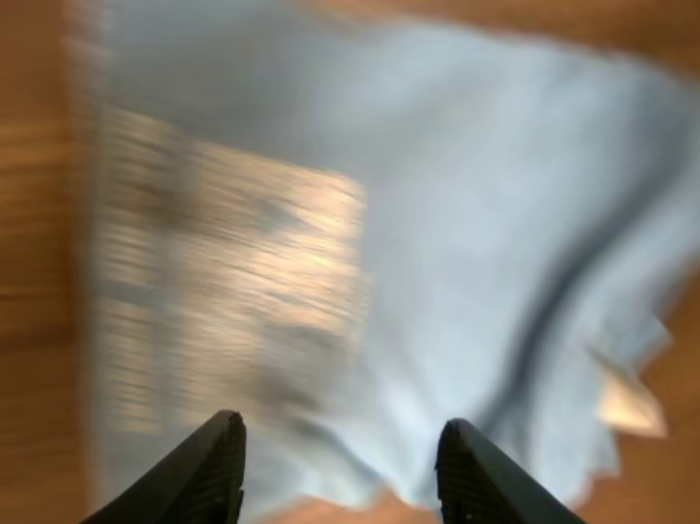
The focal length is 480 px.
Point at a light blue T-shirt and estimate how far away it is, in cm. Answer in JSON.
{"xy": [462, 222], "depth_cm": 20.1}
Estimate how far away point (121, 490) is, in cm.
20.6
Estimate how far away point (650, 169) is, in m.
0.21
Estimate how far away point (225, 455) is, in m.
0.08
